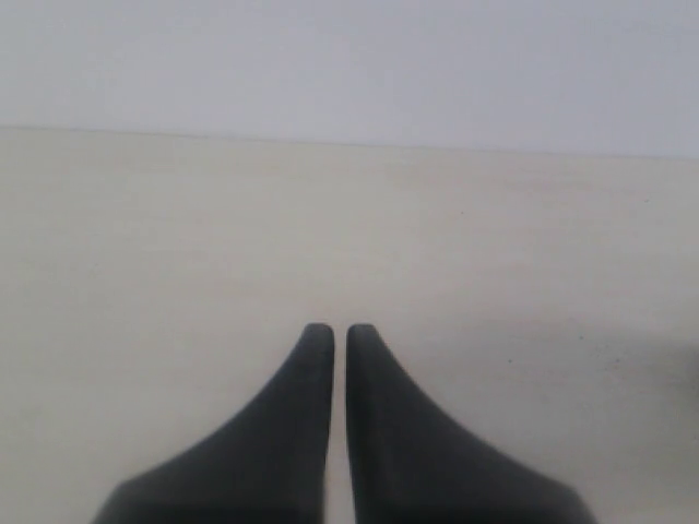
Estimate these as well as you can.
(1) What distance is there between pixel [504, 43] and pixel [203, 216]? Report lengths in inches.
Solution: 14.7 in
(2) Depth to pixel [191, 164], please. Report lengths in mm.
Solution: 614 mm
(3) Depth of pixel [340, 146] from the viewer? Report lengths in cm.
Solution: 66.7 cm
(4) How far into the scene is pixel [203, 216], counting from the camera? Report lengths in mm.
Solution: 523 mm
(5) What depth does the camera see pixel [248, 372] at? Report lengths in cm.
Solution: 35.6 cm
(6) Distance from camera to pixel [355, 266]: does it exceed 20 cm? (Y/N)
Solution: Y
